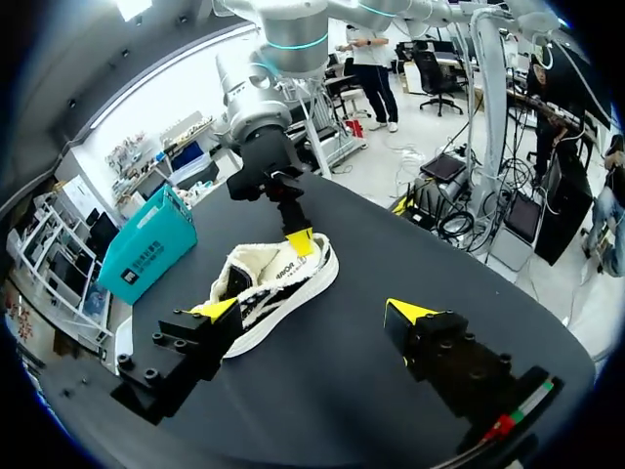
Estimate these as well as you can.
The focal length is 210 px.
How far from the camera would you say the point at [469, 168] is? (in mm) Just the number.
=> 904
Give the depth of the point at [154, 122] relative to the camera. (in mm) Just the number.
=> 2802
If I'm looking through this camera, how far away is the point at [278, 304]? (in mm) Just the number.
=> 255
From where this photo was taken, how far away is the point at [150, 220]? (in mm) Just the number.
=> 389
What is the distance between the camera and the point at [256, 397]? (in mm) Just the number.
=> 208
